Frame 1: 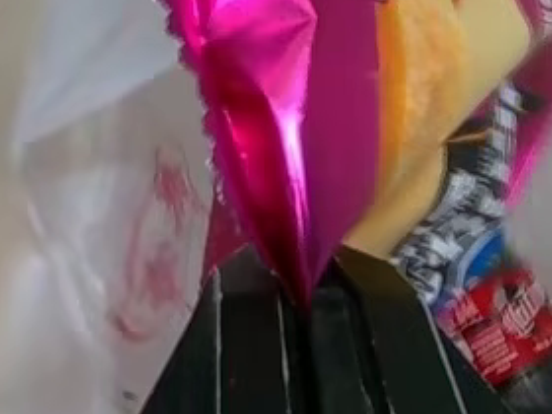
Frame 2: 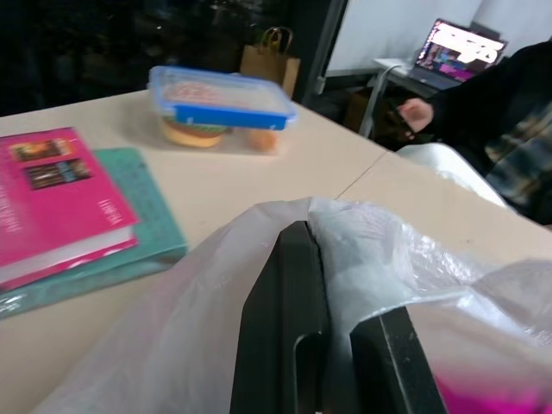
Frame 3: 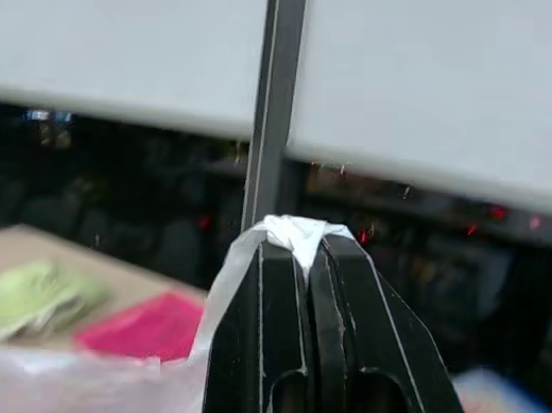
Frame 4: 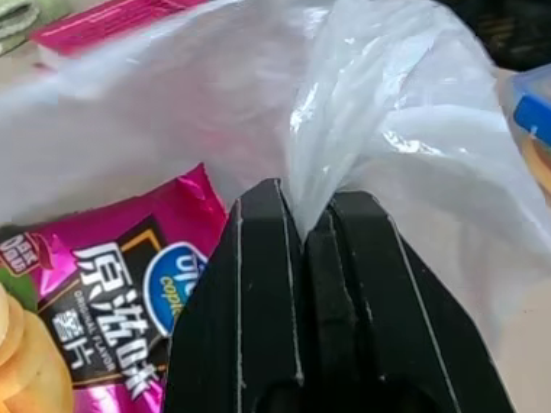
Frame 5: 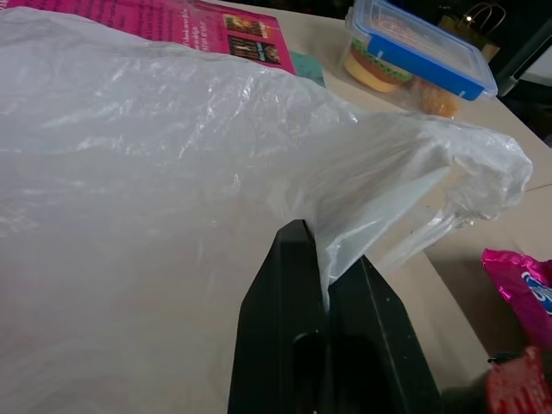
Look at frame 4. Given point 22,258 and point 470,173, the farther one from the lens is point 22,258.
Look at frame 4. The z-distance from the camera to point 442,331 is 6.5 centimetres.
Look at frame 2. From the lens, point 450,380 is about 13.0 centimetres away.
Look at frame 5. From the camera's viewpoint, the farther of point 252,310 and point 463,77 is point 463,77.
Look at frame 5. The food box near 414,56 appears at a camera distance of 38.9 centimetres.
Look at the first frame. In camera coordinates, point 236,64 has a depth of 7.7 centimetres.
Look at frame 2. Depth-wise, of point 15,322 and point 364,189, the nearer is point 15,322.
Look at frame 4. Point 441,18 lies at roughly 11.0 centimetres from the camera.
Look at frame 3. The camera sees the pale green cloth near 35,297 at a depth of 55.1 centimetres.
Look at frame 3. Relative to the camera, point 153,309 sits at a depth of 52.4 centimetres.
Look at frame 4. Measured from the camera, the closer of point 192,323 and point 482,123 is point 192,323.
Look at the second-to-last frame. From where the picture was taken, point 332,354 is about 6.3 centimetres away.
